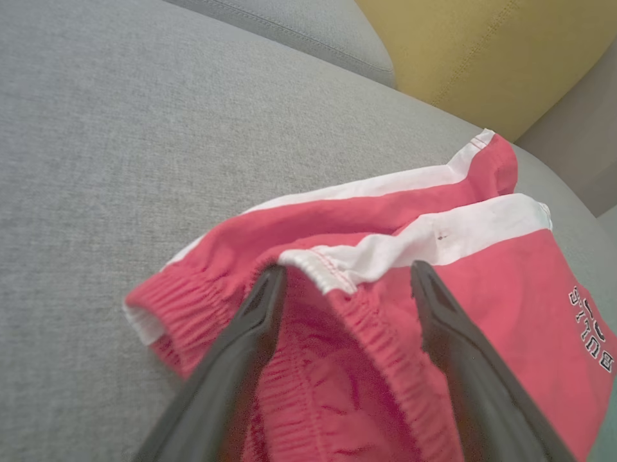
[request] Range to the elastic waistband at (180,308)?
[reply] 4.0 in
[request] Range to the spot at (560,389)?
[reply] 5.8 in
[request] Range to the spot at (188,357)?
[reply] 3.9 in
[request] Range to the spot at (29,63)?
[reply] 6.5 in
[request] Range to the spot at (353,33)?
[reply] 21.9 in
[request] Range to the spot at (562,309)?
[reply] 7.4 in
